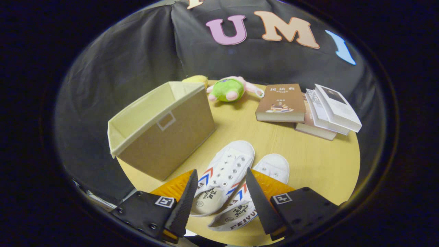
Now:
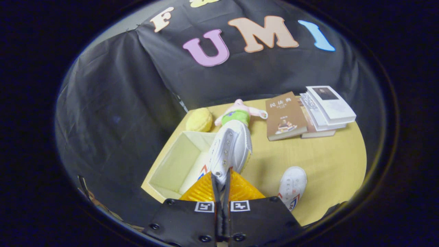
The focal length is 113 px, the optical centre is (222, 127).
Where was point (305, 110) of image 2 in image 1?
[307, 104]
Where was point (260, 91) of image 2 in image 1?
[265, 79]
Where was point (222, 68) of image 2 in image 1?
[235, 48]
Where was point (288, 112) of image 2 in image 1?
[288, 97]
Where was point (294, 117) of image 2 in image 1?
[293, 103]
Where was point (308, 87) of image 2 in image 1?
[316, 85]
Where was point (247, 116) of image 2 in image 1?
[241, 88]
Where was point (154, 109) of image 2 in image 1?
[156, 72]
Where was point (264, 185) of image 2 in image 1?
hidden
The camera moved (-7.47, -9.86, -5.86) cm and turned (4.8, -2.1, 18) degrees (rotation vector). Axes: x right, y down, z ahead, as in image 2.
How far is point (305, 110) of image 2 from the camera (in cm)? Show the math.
Match in image 1: (307, 104)
Lens distortion: too large to triangulate
Estimated depth ≈ 41.9 cm
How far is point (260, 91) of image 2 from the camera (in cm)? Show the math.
Match in image 1: (265, 79)
Lens distortion: too large to triangulate
Estimated depth ≈ 74.9 cm
